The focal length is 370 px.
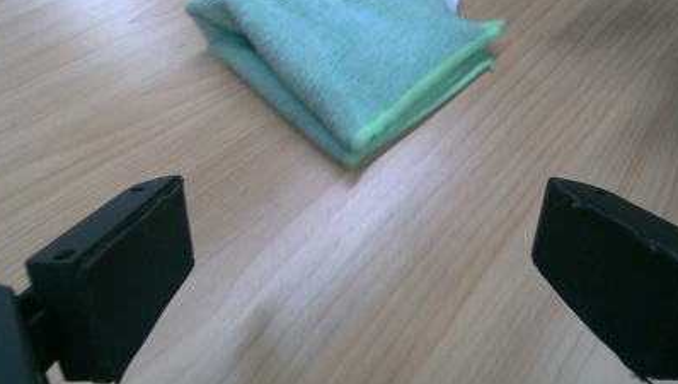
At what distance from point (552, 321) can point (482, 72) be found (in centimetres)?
13.6

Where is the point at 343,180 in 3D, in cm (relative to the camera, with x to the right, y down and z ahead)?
(0.2, -0.6, 17.3)

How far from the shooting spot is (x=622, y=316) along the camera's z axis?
70 mm

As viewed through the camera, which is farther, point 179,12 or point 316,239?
point 179,12

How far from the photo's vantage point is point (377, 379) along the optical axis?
5.26 inches

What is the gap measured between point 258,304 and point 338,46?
12.7 centimetres

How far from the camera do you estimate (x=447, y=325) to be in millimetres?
144

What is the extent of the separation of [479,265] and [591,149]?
93 millimetres

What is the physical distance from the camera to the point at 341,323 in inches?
5.61

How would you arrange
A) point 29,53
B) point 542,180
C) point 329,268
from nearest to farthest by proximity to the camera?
point 329,268, point 542,180, point 29,53

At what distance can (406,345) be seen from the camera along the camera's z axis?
0.139m

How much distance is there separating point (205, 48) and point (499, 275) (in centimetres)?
19.2

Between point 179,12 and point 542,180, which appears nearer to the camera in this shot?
point 542,180

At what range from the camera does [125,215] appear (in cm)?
7.2

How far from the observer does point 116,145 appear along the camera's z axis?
0.176 m

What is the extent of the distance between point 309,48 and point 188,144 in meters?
0.074

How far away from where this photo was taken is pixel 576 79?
0.212 m

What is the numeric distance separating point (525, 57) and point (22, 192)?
0.269m

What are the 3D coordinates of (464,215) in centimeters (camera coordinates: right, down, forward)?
(5.6, 1.1, 16.7)

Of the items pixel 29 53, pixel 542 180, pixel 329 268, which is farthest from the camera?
pixel 29 53

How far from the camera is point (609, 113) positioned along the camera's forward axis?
200mm

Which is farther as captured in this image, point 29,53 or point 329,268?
point 29,53

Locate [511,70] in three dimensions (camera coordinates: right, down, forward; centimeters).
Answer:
(9.9, -6.9, 21.2)
